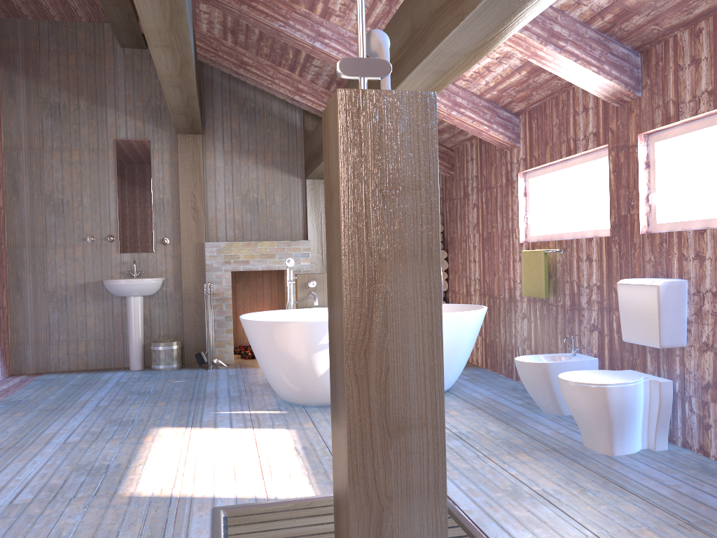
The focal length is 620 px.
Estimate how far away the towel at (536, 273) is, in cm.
474.5
